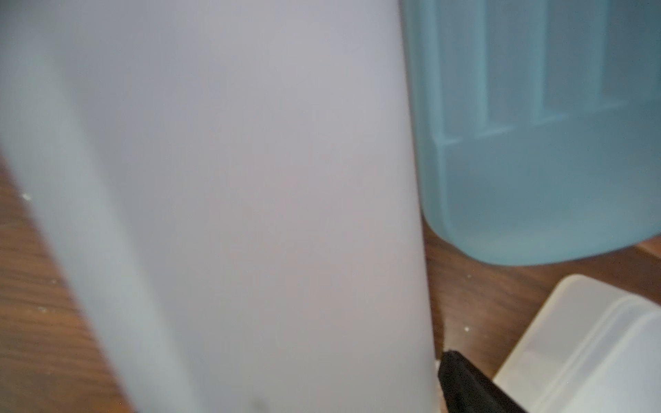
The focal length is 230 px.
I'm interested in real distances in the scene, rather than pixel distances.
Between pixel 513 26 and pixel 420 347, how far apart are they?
11.0 centimetres

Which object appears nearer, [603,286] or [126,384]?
[603,286]

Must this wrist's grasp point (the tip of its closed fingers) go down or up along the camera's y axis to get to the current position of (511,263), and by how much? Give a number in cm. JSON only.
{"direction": "up", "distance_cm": 3.4}

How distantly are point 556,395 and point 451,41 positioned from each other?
0.12 m

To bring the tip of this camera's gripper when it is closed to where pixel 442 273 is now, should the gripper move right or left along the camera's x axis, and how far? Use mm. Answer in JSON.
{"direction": "right", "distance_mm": 45}

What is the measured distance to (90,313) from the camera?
97 mm

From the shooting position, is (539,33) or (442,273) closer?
(539,33)

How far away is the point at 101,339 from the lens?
10.0 centimetres

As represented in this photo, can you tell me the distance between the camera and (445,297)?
0.10m

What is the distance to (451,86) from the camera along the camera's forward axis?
0.07 m

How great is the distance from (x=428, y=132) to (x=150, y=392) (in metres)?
0.16

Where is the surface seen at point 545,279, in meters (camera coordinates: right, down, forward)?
(0.087, 0.023, 0.093)

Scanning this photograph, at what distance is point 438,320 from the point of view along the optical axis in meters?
0.10

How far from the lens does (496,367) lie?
104 millimetres

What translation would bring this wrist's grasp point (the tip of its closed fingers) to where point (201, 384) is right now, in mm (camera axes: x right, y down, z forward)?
(-45, 3, -16)

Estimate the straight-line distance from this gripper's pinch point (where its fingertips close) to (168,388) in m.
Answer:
0.08

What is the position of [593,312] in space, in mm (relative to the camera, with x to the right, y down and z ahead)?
(91, 30, 80)

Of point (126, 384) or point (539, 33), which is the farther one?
point (126, 384)

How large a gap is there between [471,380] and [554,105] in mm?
84

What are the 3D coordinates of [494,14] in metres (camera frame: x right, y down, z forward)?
(0.046, -0.054, 0.065)

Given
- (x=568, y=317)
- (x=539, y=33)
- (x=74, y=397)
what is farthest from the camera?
(x=74, y=397)

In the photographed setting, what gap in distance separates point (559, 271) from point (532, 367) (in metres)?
0.04

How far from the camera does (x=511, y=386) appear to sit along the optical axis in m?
0.10

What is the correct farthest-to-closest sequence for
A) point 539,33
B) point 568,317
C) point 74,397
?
point 74,397 → point 568,317 → point 539,33

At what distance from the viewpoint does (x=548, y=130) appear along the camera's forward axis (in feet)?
0.24

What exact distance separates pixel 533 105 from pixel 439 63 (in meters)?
0.03

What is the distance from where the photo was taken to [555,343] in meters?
0.09
